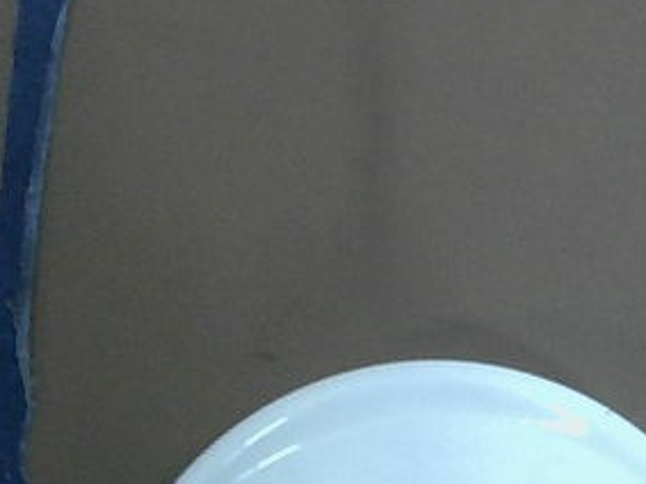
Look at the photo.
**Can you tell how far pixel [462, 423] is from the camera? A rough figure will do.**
0.17 m

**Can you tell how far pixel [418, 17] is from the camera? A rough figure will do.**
0.18 m

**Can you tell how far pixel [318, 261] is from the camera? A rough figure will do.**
0.18 m

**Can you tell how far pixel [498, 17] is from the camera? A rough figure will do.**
0.18 m

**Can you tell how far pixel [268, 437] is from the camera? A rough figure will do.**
0.17 m

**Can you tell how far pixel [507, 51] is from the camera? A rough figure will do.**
0.18 m

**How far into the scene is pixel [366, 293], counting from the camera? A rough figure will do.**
0.18 m

